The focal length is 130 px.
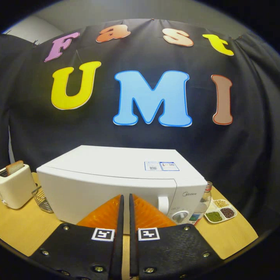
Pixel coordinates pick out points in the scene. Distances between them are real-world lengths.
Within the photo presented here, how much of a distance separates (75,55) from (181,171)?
2.839 feet

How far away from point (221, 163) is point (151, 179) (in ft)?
1.704

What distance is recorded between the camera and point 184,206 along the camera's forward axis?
228 mm

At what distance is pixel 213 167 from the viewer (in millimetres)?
564

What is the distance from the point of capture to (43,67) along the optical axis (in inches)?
20.75

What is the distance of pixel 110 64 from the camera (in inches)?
20.76

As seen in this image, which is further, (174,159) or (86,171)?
(174,159)

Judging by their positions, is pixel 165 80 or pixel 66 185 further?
pixel 165 80

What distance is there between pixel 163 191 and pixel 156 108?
0.413 m

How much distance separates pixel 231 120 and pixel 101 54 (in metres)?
0.787

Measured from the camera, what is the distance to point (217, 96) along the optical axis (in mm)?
506

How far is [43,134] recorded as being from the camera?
575 mm

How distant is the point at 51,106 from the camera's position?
0.554 meters

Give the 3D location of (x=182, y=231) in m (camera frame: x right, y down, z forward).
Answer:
(0.031, 0.070, 0.061)

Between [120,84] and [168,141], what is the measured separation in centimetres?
36.7

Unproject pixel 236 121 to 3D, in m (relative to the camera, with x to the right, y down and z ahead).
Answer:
(0.507, -0.116, 0.518)

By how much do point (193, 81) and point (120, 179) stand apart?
0.574 metres

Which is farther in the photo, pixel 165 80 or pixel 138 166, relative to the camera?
pixel 165 80

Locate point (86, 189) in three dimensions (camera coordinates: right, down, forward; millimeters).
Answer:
(-104, 113, 220)

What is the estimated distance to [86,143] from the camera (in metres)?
0.578

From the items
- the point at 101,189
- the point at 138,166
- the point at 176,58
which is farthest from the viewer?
the point at 176,58

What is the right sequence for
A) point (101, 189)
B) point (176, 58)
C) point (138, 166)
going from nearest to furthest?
1. point (101, 189)
2. point (138, 166)
3. point (176, 58)

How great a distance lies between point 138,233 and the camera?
63 millimetres
